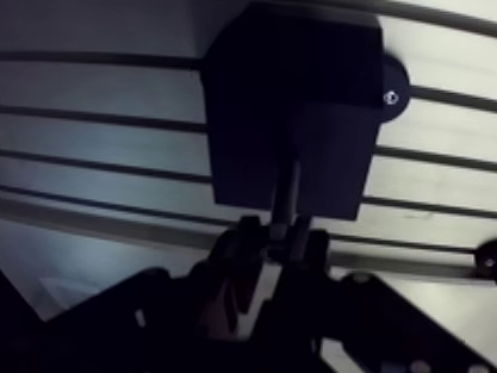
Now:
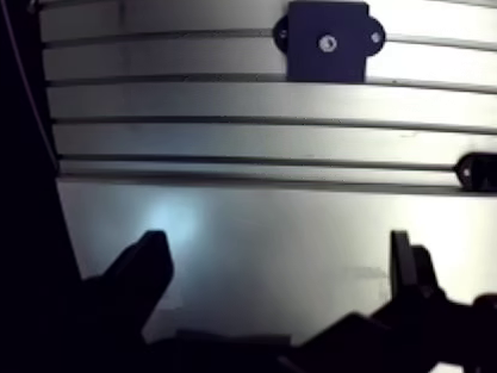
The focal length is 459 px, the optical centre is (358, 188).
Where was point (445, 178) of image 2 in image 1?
[458, 258]
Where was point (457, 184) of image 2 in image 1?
[472, 265]
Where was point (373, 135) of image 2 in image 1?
[365, 211]
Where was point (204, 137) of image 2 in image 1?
[122, 187]
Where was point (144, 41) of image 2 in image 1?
[13, 63]
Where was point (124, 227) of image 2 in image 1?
[48, 258]
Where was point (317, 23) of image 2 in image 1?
[267, 127]
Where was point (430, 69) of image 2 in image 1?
[473, 144]
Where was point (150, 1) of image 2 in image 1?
[6, 7]
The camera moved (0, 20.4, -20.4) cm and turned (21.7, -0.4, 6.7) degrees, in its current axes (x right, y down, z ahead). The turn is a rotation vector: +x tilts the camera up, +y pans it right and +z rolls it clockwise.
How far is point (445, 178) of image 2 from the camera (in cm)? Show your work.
Same point in image 1: (458, 258)
Lens distortion: small
Corrected for the turn = (458, 258) rotated by (-21.7, 0.4, -6.7) degrees = (495, 442)
Parallax in y = 442 − 178 = 264 px
Pixels from centre = 442 − 188 = 254 px
Depth = (focal length × move down − pixels from centre × move ahead) / parallax = (459 × 20.4 − 254 × (-20.4)) / 264 = (9363.6 − (-5181.6)) / 264 = 14545.2 / 264 = 55.1 cm
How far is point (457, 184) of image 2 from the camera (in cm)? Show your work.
Same point in image 1: (472, 265)
Lens distortion: small
Corrected for the turn = (472, 265) rotated by (-21.7, 0.4, -6.7) degrees = (513, 449)
Parallax in y = 449 − 184 = 265 px
Pixels from centre = 449 − 188 = 261 px
Depth = (focal length × move down − pixels from centre × move ahead) / parallax = (459 × 20.4 − 261 × (-20.4)) / 265 = (9363.6 − (-5324.4)) / 265 = 14688 / 265 = 55.4 cm
